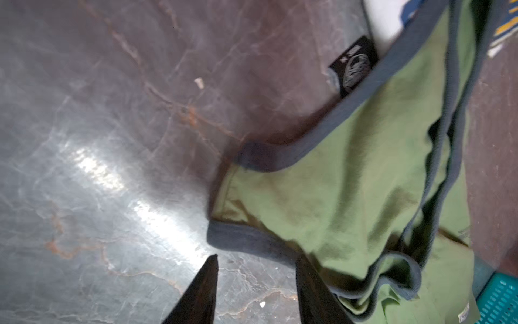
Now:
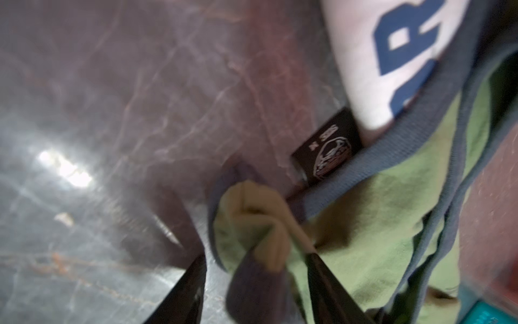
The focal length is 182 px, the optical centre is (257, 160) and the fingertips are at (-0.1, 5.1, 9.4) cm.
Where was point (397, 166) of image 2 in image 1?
[405, 67]
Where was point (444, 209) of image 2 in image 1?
[447, 125]
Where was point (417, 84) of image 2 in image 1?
[417, 1]
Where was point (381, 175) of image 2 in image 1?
[394, 76]
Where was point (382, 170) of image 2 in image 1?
[394, 72]
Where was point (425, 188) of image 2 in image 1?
[428, 85]
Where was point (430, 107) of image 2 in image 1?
[426, 16]
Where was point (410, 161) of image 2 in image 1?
[415, 60]
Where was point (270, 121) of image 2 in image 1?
[318, 36]
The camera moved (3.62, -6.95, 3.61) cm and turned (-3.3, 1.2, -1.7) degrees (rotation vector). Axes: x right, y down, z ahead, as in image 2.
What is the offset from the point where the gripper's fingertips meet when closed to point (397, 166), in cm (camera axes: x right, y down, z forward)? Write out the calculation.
Same point in image 1: (405, 67)
Lens distortion: small, but non-square pixels can throw off triangulation
Depth ≈ 9.6 cm
Right of the camera = (x − centre x) × depth / focal length = (397 − 257) × 9.6 / 182 = 7.4 cm
Down from the camera = (y − centre y) × depth / focal length = (166 − 160) × 9.6 / 182 = 0.3 cm
Offset = (right, down, depth) − fingertips = (7.4, 0.3, 9.6) − (-0.1, 5.1, 9.4) = (7.5, -4.8, 0.2) cm
Would closing now pinch that exact spot? no
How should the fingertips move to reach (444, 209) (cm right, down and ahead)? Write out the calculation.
Same point in image 1: (447, 125)
Lens distortion: small
Corrected for the turn = (447, 125) rotated by (3.3, -1.2, 1.7) degrees = (442, 120)
Shift in y = 120 − 209 = -89 px
Pixels from centre = 120 − 160 = -40 px
Depth = (focal length × move down − pixels from centre × move ahead) / shift = (182 × (-6.95) − (-40) × 3.61) / (-89) = (-1264.9 − (-144.4)) / (-89) = -1120.5 / (-89) = 12.6 cm
Right of the camera ≈ 13.1 cm
Down from the camera ≈ 3.2 cm
Offset = (right, down, depth) − fingertips = (13.1, 3.2, 12.6) − (-0.1, 5.1, 9.4) = (13.2, -1.9, 3.2) cm
Would closing now pinch that exact spot? no
